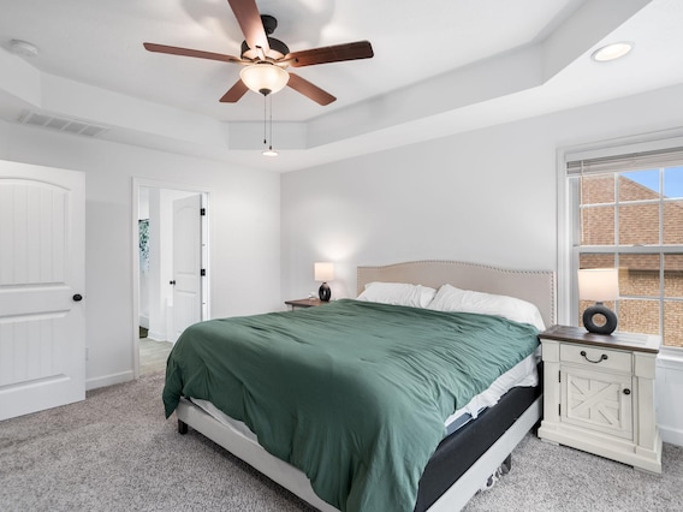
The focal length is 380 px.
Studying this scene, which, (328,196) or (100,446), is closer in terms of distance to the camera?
(100,446)

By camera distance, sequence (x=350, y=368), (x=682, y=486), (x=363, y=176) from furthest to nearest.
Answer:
1. (x=363, y=176)
2. (x=682, y=486)
3. (x=350, y=368)

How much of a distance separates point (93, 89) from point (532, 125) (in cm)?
370

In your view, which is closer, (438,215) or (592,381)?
(592,381)

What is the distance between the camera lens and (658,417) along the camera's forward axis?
260 cm

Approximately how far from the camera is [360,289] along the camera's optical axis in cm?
437

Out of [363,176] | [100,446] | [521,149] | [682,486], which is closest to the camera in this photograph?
[682,486]

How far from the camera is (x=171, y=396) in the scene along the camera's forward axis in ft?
8.40

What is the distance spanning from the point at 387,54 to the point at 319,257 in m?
2.74

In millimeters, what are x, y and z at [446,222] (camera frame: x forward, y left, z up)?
(3709, -1036, 325)

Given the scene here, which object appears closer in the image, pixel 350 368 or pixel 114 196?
pixel 350 368

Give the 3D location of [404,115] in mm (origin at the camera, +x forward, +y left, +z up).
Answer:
(3304, -554, 1230)

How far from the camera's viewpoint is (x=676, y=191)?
266cm

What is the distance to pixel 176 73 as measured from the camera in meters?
2.94

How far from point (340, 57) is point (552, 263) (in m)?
2.29

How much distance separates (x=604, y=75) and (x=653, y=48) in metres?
0.32

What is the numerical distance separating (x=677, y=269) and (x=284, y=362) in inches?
110

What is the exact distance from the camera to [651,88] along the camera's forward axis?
2.61 metres

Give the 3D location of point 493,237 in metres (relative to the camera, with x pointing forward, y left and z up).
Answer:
(3.40, -1.37, 0.17)

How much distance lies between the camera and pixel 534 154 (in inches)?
125

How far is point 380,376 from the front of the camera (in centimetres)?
156

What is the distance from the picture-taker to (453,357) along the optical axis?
1.94 m

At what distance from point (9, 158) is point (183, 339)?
2.31 metres
